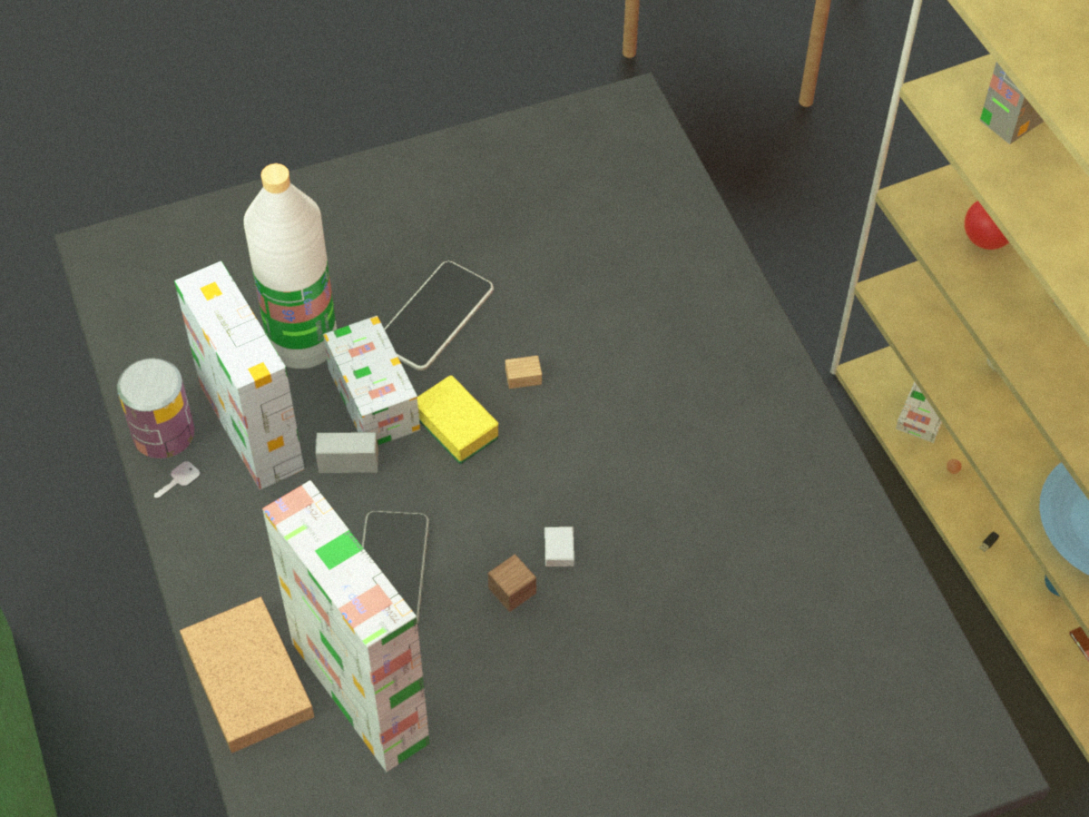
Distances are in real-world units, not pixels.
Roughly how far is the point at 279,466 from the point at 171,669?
103.5cm

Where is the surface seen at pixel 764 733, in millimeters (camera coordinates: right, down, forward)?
(240, 354, 2090)

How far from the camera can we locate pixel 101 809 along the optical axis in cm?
302.5

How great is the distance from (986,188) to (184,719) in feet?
4.971

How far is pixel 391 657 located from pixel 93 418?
5.649 feet

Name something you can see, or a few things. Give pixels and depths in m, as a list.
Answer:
- block (523, 372): 2.332 m
- key (181, 477): 2.265 m

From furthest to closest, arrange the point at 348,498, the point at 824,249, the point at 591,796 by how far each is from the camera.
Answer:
1. the point at 824,249
2. the point at 348,498
3. the point at 591,796

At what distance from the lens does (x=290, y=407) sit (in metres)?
2.165

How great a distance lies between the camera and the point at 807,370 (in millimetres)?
2362

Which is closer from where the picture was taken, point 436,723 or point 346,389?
point 436,723

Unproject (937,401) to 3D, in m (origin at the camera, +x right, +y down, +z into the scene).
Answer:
(0.649, -0.011, 3.159)

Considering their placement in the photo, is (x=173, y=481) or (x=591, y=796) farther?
(x=173, y=481)

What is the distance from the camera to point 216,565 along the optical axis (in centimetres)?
220.2

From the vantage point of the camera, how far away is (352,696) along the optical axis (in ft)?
6.581

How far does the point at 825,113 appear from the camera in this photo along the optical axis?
3.870m

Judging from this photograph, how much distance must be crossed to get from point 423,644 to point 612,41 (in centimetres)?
211.8

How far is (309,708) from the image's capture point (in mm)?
2075

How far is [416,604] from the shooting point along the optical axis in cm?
216.7
